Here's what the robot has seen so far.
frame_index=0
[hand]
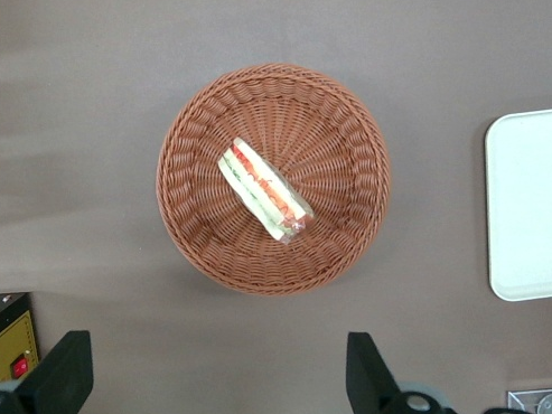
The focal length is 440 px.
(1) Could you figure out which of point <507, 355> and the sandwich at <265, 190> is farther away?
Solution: Point <507, 355> sits farther back.
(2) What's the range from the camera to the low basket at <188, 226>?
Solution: Maybe 0.572 m.
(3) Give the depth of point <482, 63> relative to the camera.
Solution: 0.584 m.
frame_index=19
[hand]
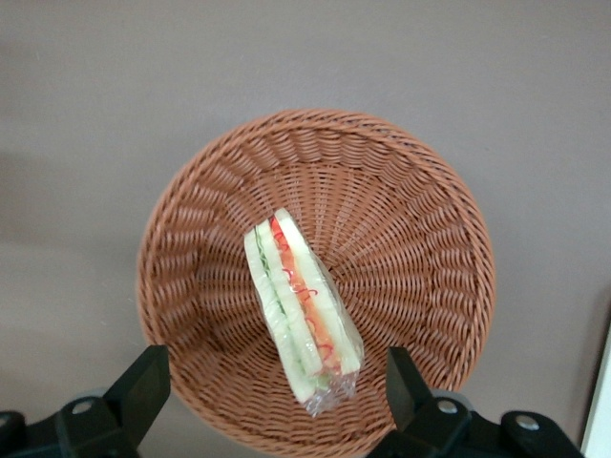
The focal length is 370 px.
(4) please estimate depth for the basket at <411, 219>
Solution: 0.340 m, roughly.
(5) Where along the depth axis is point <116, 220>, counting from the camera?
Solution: It's about 0.349 m away.
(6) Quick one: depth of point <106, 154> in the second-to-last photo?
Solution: Roughly 0.583 m from the viewpoint.
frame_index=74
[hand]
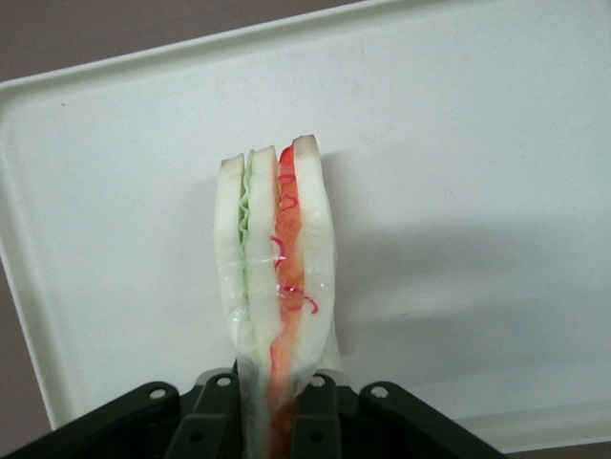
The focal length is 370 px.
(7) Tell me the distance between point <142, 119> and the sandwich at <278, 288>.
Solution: They're about 0.145 m apart.
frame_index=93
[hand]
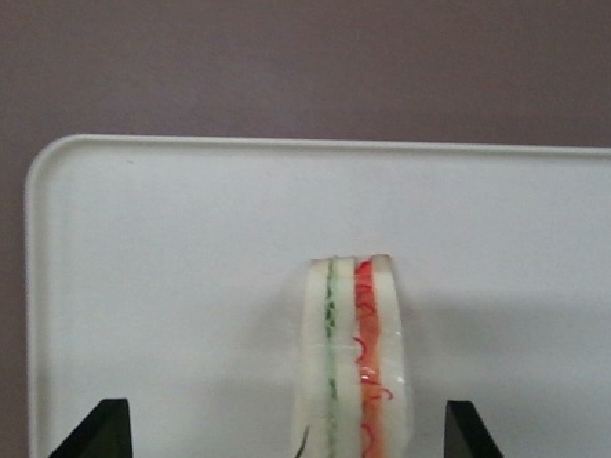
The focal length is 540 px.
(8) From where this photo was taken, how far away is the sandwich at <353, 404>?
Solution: Somewhere near 0.250 m.
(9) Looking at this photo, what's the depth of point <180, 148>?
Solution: Close to 0.317 m.
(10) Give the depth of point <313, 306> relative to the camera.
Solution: It's about 0.293 m away.
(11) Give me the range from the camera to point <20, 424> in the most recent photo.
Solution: Maybe 0.330 m.
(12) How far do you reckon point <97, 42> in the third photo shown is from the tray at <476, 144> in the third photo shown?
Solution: Around 0.228 m, point to point.
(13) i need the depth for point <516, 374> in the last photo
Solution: Estimated at 0.315 m.
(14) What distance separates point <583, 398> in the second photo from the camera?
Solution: It's 0.370 m away.
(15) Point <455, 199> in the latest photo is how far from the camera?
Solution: Approximately 0.312 m.
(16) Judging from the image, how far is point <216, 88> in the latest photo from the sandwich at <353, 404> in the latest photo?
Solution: Somewhere around 0.192 m.
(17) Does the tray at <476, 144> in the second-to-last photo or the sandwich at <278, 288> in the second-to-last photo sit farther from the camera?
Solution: I think the tray.
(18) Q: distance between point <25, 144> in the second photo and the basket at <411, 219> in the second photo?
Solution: I'd say 0.363 m.
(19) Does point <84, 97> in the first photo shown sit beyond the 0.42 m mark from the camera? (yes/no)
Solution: Yes
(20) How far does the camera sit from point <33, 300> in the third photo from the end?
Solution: It's about 0.355 m away.
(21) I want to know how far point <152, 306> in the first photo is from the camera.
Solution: About 0.624 m.
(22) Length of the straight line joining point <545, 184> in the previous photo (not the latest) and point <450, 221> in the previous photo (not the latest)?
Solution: My estimate is 0.057 m.
